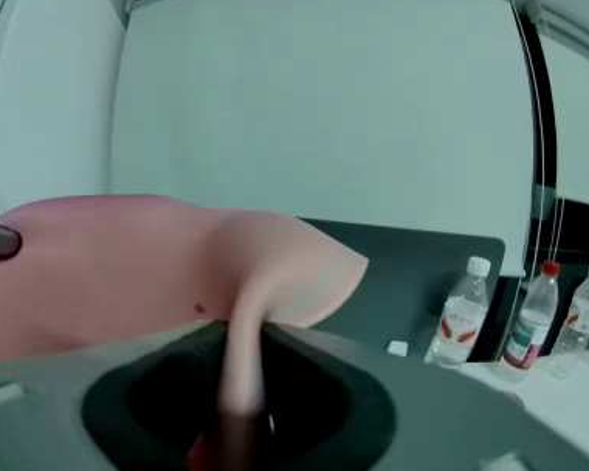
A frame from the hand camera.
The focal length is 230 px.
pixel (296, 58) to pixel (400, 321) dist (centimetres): 62.5
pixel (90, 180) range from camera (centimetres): 57.5
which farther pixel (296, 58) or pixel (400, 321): pixel (296, 58)
